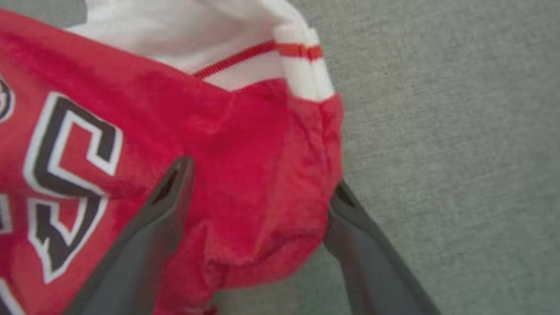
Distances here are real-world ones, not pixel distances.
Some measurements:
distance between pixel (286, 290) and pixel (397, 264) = 0.05 meters
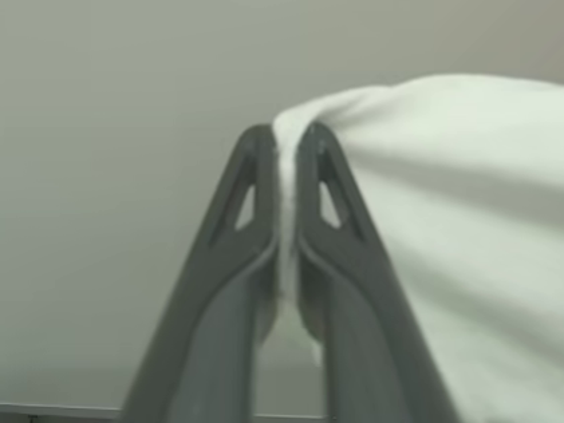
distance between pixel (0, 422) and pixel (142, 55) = 0.46 meters
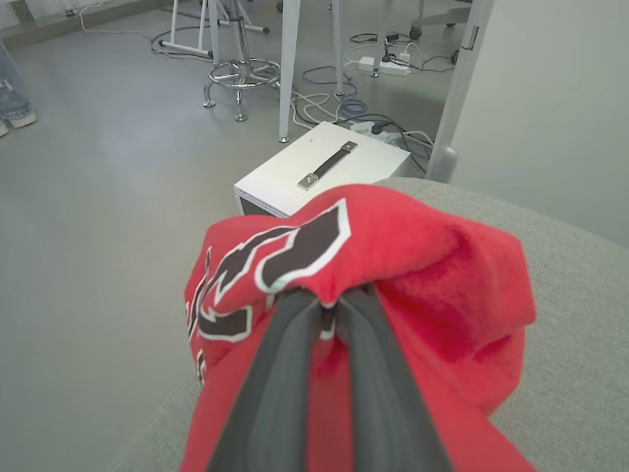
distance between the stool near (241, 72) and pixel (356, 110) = 0.45 meters
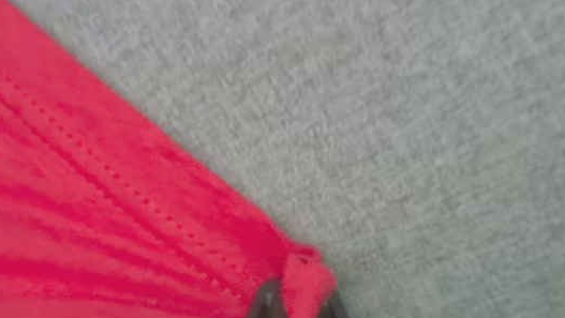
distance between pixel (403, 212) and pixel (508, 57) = 0.04 meters
